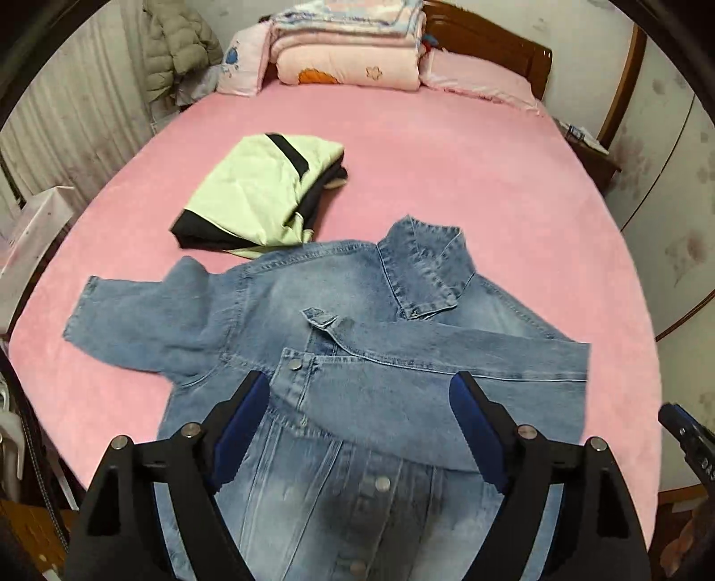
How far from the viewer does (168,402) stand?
0.289 meters

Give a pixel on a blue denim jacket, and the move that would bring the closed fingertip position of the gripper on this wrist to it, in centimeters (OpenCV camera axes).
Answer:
[358, 358], offset (0.4, 3.4, 20.3)

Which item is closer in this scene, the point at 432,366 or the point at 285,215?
the point at 432,366

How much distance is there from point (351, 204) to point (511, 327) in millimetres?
351

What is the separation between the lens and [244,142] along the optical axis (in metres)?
0.515

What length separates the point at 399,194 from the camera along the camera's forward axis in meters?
0.512

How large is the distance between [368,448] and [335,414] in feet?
0.183

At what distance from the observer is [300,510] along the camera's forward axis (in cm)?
23.0

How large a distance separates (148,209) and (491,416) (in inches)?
29.99

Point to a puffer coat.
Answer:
(179,49)

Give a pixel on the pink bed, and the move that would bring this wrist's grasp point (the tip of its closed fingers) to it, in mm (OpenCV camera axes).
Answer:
(447, 157), offset (235, -405, 474)

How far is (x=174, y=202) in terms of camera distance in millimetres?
519

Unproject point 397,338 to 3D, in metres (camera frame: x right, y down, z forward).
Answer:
(0.053, 0.047, 0.349)

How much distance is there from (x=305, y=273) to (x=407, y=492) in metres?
0.324

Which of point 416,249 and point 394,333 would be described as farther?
point 416,249

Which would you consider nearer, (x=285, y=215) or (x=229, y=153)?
(x=285, y=215)

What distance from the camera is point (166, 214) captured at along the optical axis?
1.631 feet

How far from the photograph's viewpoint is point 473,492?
0.242 metres

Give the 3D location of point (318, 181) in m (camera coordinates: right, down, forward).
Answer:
(-0.063, -0.206, 0.436)

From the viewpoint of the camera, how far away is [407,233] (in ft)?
1.376
